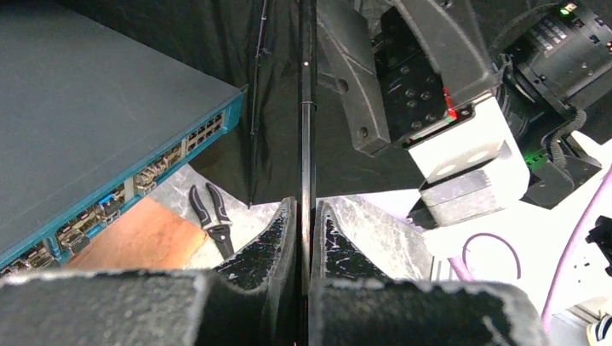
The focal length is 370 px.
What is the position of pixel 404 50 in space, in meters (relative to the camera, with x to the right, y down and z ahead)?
(0.063, -0.078, 0.230)

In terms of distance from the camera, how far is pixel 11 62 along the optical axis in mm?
347

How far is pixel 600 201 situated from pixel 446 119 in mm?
259

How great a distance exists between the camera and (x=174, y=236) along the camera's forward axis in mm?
625

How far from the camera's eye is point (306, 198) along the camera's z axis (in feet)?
0.398

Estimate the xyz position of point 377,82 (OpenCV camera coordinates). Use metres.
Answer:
(0.046, -0.059, 0.233)

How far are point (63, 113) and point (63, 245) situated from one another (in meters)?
0.121

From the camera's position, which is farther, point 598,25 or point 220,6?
point 220,6

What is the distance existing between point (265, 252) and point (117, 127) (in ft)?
0.922

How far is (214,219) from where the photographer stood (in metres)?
0.681

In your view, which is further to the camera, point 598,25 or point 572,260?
point 572,260

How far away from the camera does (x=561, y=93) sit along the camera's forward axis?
0.241m

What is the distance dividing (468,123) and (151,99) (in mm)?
294

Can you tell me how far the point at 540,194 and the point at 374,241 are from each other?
52.0cm

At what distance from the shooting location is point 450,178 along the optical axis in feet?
0.624

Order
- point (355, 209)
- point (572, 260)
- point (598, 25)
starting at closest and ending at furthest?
point (598, 25)
point (572, 260)
point (355, 209)

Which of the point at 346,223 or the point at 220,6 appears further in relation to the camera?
the point at 346,223

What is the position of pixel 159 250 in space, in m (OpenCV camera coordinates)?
(-0.232, 0.123, 0.598)

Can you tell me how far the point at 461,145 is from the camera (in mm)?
194

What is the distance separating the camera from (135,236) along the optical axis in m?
0.598

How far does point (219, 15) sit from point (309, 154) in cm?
42.8

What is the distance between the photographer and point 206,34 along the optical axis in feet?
1.624

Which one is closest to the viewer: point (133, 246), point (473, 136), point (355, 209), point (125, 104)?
point (473, 136)
